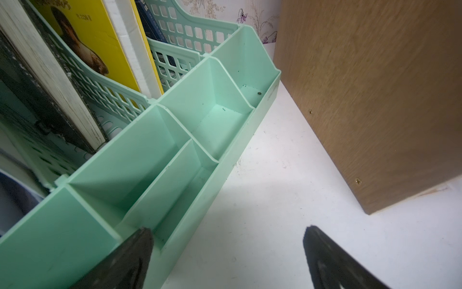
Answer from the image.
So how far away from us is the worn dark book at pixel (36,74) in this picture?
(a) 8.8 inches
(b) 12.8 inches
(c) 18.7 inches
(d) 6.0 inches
d
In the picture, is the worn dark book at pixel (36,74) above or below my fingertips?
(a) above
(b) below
a
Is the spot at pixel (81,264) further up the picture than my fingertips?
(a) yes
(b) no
b
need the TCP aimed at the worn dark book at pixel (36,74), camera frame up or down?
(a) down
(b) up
b
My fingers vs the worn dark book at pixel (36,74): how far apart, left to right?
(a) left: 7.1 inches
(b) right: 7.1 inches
a
